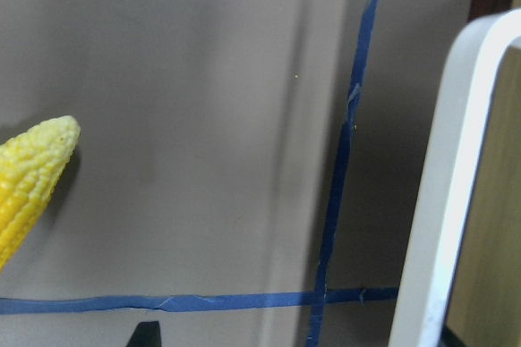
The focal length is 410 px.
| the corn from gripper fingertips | 136 millimetres |
